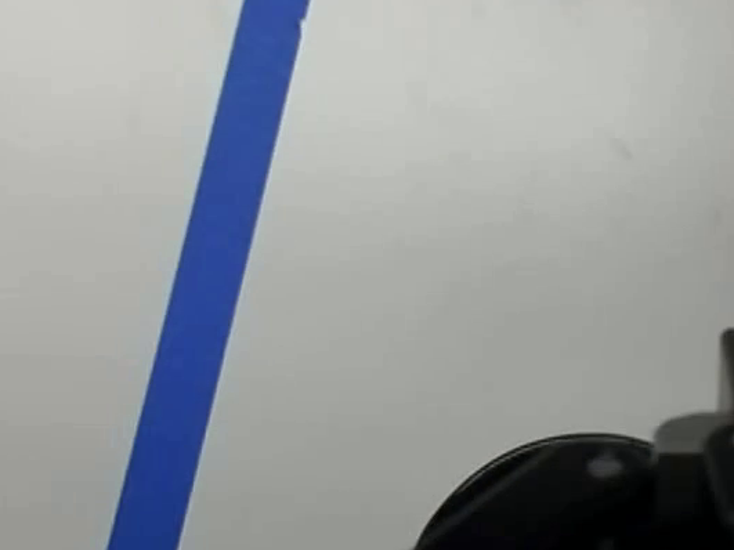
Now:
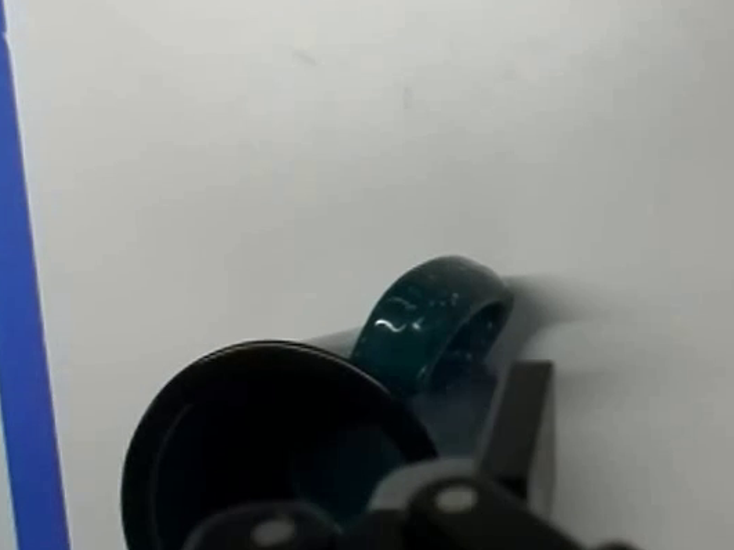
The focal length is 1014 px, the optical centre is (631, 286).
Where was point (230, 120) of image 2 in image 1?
[524, 196]
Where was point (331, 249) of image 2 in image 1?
[591, 358]
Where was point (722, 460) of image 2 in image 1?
out of view
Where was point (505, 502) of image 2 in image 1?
on the gripper
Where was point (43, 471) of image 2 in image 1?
[164, 510]
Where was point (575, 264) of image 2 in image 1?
out of view
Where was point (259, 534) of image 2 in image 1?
on the gripper
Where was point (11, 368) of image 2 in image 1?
[171, 382]
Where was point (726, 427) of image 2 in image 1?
out of view
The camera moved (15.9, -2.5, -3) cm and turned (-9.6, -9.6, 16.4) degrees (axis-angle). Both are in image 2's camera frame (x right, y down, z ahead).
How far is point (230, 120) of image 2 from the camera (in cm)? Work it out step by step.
Same point in image 1: (524, 196)
Lens distortion: small
Without the rotation = (524, 196) rotated by (9.6, 9.6, -16.4) degrees = (646, 34)
Parallax in x = 646 − 230 = 416 px
Pixels from centre = 646 − 631 = 15 px
Depth = (focal length × move right − pixels from centre × move ahead) ÷ parallax = (1014 × 15.9 − 15 × (-3)) ÷ 416 = (16122.6 − (-45)) ÷ 416 = 16167.6 ÷ 416 = 38.9 cm
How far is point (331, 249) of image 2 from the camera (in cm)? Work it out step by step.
Same point in image 1: (591, 358)
Lens distortion: small
Without the rotation = (591, 358) rotated by (9.6, 9.6, -16.4) degrees = (758, 173)
Parallax in x = 758 − 331 = 427 px
Pixels from centre = 758 − 631 = 127 px
Depth = (focal length × move right − pixels from centre × move ahead) ÷ parallax = (1014 × 15.9 − 127 × (-3)) ÷ 427 = (16122.6 − (-381)) ÷ 427 = 16503.6 ÷ 427 = 38.7 cm
